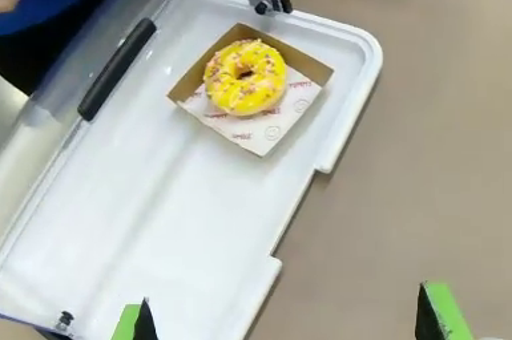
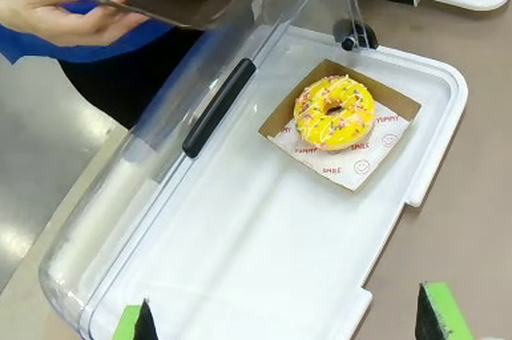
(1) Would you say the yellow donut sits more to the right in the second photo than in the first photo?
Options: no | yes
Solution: yes
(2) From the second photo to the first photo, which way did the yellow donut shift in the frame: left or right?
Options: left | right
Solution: left
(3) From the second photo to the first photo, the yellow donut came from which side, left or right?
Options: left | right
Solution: right
